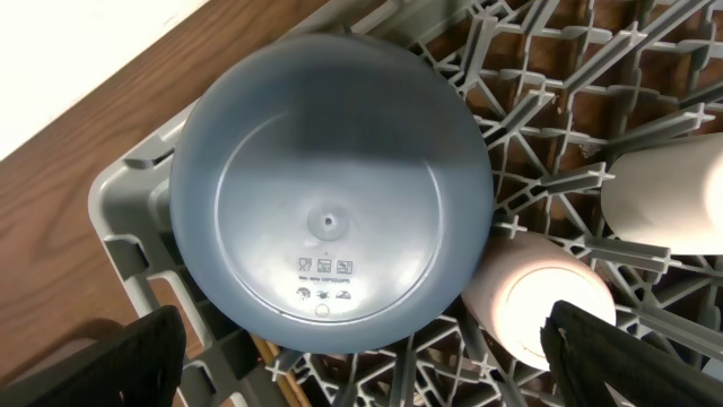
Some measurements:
Relative to where the hand is now, is the dish near 328,193 left or right? Write "can't see it" for anything that's not in the picture. left
Find the white cup and give the pixel. Write "can't see it" for anything that's not in the picture. 668,193
